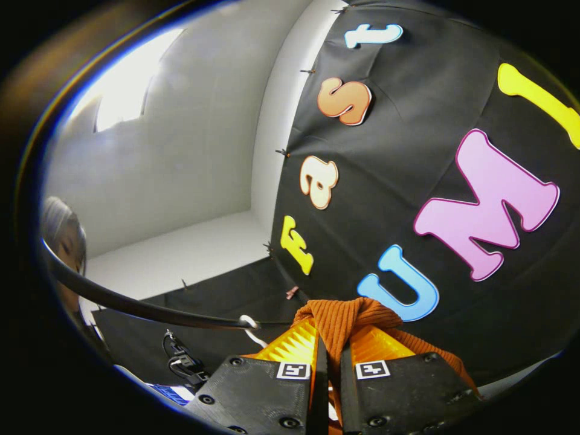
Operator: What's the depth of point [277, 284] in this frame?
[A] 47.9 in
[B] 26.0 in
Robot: [A]
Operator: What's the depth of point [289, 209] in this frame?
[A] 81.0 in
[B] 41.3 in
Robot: [B]
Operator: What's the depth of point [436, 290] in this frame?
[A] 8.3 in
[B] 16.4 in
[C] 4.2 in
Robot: [B]
